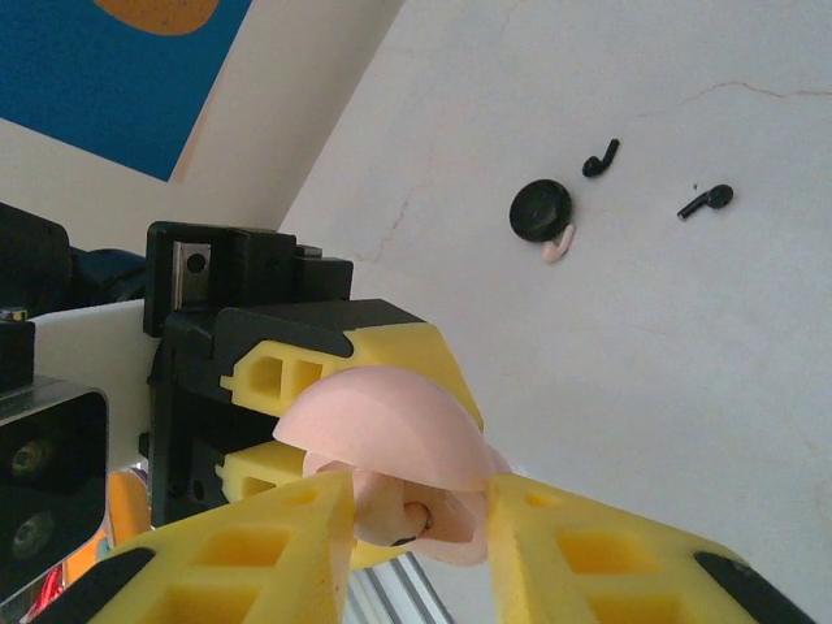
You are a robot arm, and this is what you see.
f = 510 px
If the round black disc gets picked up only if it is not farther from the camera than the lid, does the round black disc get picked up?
no
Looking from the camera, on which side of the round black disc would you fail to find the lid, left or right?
right
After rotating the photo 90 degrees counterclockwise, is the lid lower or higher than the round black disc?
lower
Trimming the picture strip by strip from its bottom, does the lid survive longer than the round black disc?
no
